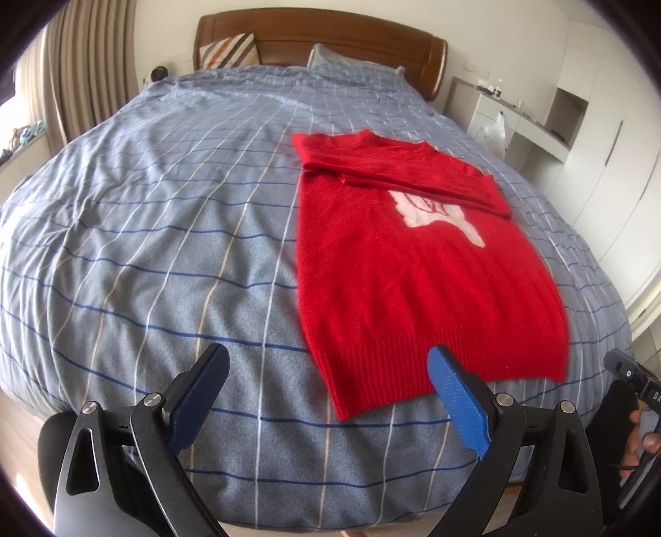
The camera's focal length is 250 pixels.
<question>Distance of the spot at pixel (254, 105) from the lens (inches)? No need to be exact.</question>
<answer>24 inches</answer>
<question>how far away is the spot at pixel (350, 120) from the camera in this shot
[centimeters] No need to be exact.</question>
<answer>55 centimeters</answer>
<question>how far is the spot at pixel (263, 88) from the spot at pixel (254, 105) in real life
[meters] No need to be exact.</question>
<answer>0.34 meters</answer>
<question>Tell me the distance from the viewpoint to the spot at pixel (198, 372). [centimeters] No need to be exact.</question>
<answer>8 centimeters</answer>
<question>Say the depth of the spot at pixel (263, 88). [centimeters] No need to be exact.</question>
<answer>82 centimeters</answer>
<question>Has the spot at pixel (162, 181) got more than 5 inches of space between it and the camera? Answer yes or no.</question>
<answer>yes</answer>
